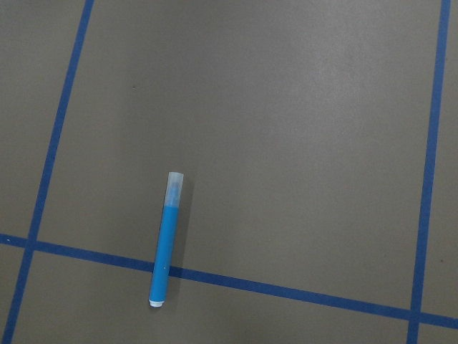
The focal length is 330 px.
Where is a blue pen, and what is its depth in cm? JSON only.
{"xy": [165, 239], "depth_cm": 32.9}
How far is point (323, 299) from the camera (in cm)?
32.7
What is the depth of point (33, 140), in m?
0.364
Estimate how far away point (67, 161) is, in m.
0.358
